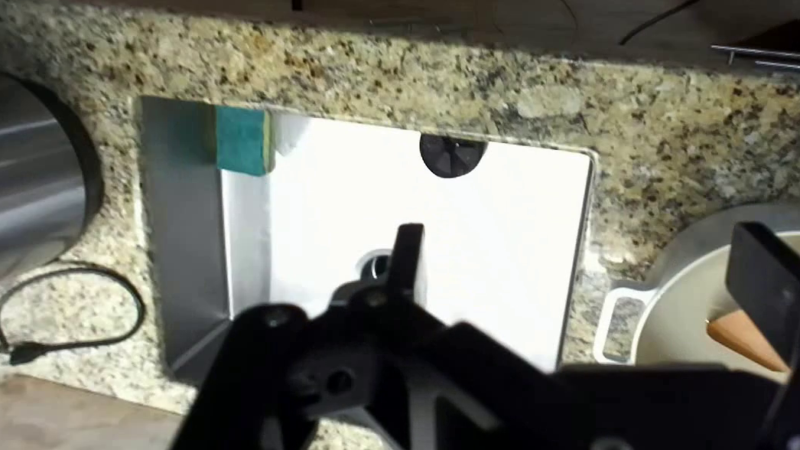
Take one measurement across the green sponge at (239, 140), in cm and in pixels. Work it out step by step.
Physical size: about 8.0 cm
Edges: (216, 140), (272, 140)
Size in the image = 272 - 216 = 56 px
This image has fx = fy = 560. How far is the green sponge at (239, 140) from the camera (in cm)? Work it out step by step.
Depth = focal length * physical size / size in the image = 560 * 8.0 / 56 = 80.0 cm
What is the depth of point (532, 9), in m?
1.33
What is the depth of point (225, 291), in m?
0.87
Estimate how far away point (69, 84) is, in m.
0.64
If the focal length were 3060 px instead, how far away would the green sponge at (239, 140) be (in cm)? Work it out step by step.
Depth = focal length * physical size / size in the image = 3060 * 8.0 / 56 = 437.1 cm
